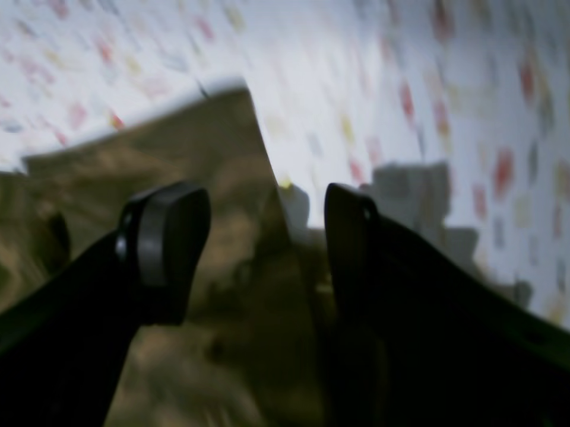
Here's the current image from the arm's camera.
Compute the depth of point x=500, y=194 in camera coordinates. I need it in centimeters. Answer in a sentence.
The z-distance from the camera to point x=500, y=194 is 22.0 centimeters.

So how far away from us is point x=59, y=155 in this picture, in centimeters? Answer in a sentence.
Along the camera's viewing axis, point x=59, y=155 is 24.9 centimeters out.

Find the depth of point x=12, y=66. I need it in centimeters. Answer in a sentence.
Measured from the camera, point x=12, y=66 is 26.6 centimeters away.

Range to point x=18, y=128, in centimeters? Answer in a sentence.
In this image, the depth of point x=18, y=128 is roughly 25.9 centimeters.

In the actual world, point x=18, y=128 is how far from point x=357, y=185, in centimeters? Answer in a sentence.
In the real scene, point x=18, y=128 and point x=357, y=185 are separated by 28.5 centimeters, point to point.

